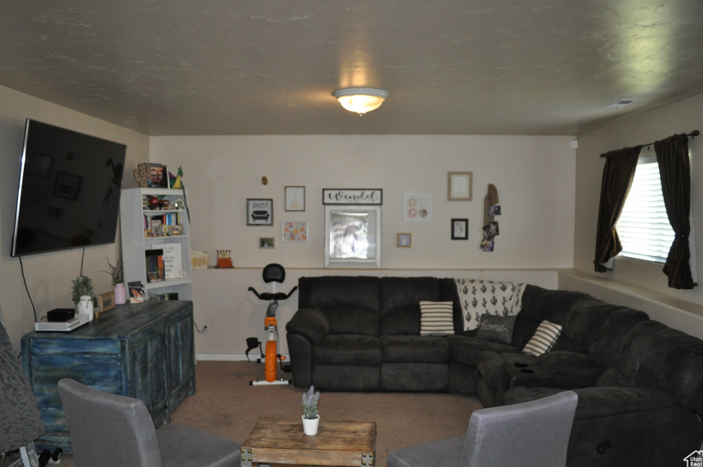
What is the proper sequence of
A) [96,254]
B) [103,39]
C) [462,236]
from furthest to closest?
[462,236], [96,254], [103,39]

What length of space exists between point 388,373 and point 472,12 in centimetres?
353

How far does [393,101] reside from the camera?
165 inches

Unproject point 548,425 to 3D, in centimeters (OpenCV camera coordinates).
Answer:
(85, 83, 232)

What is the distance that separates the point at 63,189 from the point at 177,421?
2040mm

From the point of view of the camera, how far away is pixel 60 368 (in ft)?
11.8

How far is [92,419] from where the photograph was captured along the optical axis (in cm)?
237

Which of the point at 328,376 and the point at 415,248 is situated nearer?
the point at 328,376

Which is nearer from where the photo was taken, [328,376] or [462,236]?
[328,376]

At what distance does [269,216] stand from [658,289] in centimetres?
402

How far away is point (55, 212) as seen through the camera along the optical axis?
396cm

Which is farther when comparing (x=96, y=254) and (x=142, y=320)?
(x=96, y=254)

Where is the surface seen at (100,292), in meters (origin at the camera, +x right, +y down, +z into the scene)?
(-2.36, 0.55, 4.98)

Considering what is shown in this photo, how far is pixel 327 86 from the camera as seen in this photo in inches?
146

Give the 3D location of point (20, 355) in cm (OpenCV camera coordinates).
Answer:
(-229, 84, 366)

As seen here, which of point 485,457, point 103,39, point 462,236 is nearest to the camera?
point 485,457

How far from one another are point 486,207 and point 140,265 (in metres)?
3.84

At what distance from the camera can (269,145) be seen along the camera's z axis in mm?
6235

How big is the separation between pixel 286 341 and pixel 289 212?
1.51 metres

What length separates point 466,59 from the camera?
3.03 m

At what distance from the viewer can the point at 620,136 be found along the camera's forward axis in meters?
5.14

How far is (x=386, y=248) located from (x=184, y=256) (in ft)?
7.50

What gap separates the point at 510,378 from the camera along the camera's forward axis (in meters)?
3.80
